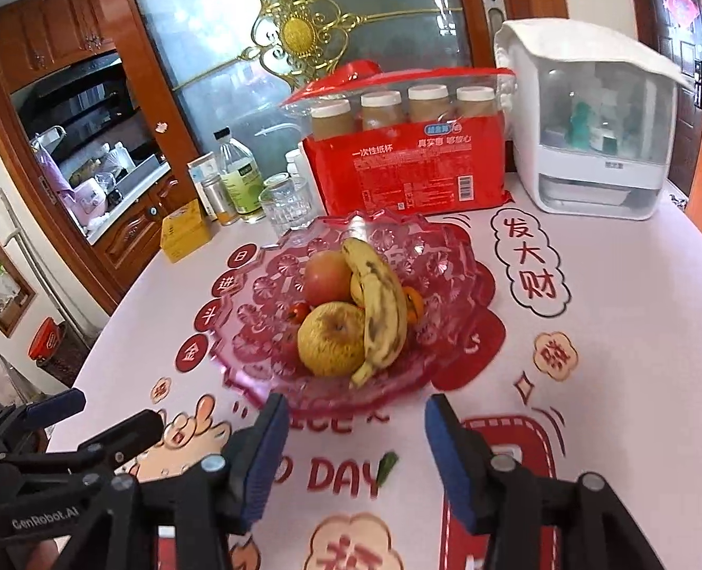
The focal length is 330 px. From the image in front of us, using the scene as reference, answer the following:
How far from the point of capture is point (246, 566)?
18.6 centimetres

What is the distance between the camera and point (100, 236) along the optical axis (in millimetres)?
1088

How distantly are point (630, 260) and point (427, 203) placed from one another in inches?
12.41

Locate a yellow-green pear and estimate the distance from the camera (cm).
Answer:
[332,344], 27.0 cm

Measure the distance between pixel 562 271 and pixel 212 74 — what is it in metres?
0.717

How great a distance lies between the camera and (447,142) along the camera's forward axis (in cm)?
39.4

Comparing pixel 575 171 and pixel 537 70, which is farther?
pixel 575 171

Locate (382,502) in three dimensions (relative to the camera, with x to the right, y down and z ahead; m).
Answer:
(0.025, 0.172, 0.214)

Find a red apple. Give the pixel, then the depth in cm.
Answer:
(326,276), 34.1 cm

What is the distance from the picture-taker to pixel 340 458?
0.251 metres

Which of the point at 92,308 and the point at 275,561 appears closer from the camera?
the point at 275,561

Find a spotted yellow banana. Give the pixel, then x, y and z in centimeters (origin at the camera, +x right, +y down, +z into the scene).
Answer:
(379, 313), at (2.4, 2.3, 26.5)

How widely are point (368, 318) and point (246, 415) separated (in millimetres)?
168

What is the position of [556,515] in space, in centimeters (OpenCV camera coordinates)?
(5.4, 5.8, 5.4)

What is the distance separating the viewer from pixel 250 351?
310 millimetres

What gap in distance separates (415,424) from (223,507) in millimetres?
228

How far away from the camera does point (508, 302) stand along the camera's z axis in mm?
329

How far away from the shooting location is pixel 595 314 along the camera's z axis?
283 millimetres

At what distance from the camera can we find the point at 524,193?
0.479m

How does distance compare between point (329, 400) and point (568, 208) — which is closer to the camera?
point (329, 400)
